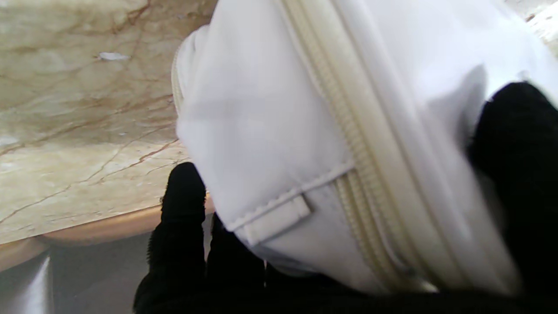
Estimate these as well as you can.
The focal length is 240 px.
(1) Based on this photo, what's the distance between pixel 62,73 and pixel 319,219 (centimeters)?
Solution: My estimate is 14.0 cm.
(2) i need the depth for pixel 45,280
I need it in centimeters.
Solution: 31.9 cm or so.
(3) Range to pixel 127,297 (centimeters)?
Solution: Its depth is about 33.9 cm.
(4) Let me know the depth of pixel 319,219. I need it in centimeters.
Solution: 6.5 cm.
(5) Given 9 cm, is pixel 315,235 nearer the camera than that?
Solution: yes
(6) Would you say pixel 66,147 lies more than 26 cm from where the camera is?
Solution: no
